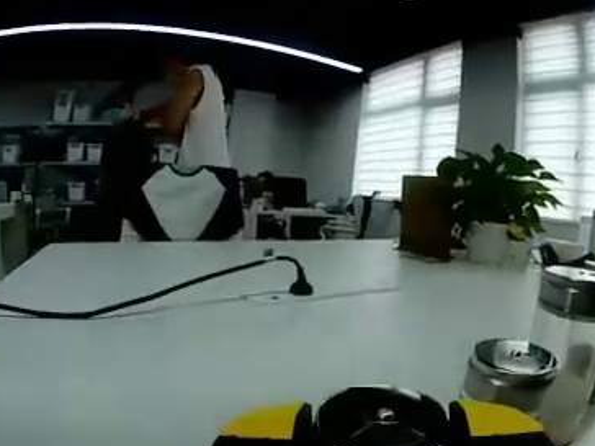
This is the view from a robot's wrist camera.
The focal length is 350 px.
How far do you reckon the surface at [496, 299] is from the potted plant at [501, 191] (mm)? around 441 mm
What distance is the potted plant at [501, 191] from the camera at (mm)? around 840 mm
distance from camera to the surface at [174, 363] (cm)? around 29 cm
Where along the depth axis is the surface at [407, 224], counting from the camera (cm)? around 107 cm
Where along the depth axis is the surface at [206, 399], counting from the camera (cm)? around 23 cm
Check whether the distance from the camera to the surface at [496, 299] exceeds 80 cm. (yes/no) no
